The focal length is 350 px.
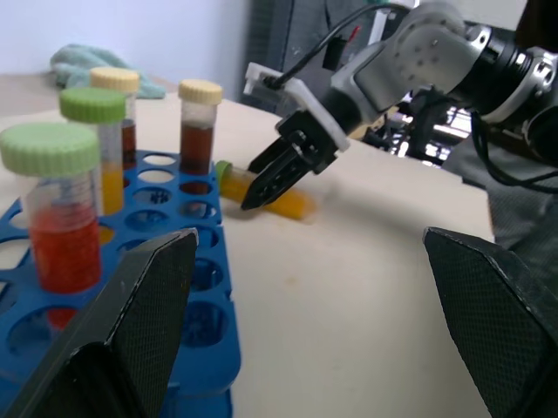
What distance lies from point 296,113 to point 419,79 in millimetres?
110

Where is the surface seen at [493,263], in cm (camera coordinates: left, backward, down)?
(-4.5, -7.1, 1.1)

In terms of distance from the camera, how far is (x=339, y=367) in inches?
7.96

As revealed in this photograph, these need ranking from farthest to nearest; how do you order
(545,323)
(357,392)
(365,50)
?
(365,50), (357,392), (545,323)

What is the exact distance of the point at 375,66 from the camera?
30.2 cm

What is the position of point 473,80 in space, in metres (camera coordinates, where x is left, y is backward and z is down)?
(-0.159, -0.275, -0.106)

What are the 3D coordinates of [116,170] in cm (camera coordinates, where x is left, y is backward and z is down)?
(10.2, -21.4, -2.5)

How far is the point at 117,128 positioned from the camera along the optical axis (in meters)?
0.20

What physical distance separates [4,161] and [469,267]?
0.518ft

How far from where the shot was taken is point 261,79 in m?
0.31

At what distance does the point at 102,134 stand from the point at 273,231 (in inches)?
6.57

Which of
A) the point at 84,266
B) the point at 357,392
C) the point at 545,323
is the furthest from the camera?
the point at 357,392

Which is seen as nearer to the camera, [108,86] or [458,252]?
[458,252]

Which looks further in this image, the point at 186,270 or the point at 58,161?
the point at 58,161

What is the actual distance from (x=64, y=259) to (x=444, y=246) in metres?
0.15

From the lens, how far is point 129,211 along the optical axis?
0.23m

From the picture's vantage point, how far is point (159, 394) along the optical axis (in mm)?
72

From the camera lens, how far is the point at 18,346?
5.28 inches

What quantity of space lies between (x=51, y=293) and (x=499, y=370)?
0.17 m

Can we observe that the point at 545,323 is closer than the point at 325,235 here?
Yes

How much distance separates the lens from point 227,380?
13.6 centimetres

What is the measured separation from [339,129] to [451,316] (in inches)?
9.73

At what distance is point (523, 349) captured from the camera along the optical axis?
6.1 centimetres
